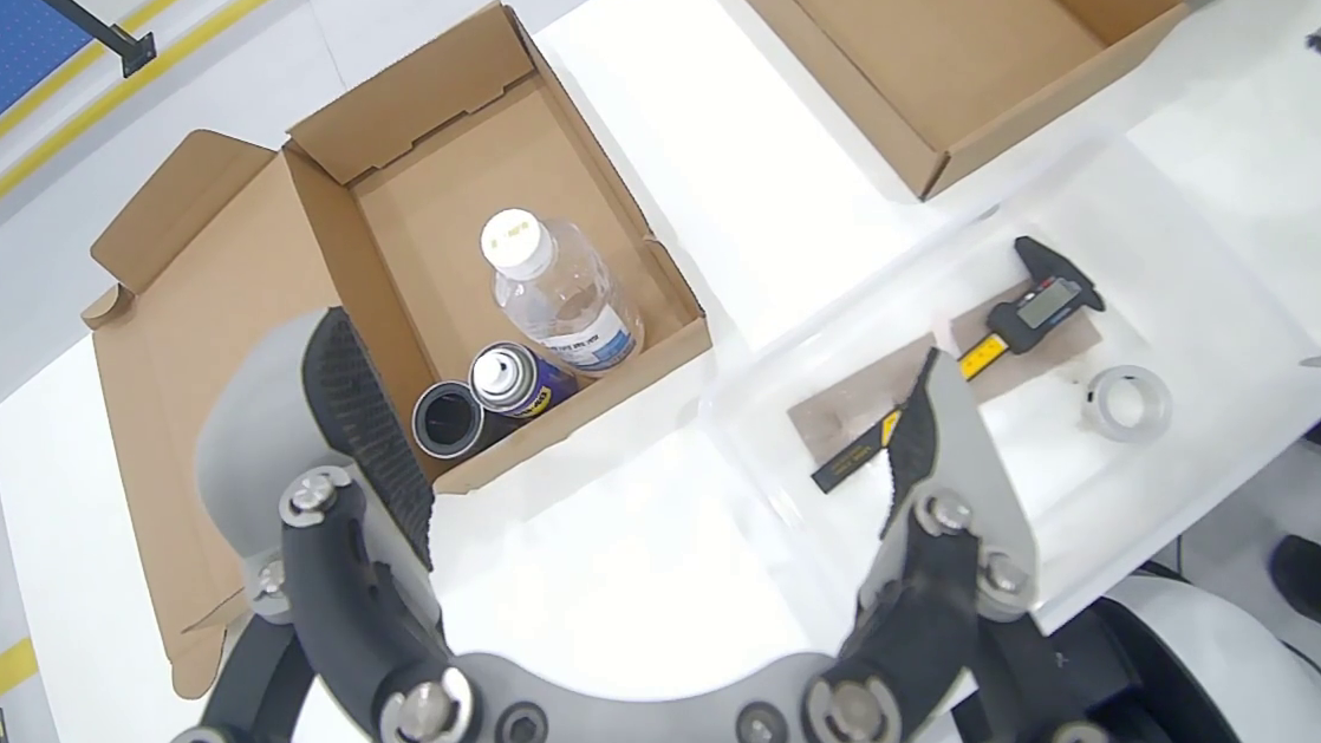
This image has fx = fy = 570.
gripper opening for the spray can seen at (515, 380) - 4.0 cm
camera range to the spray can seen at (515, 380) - 33.1 cm
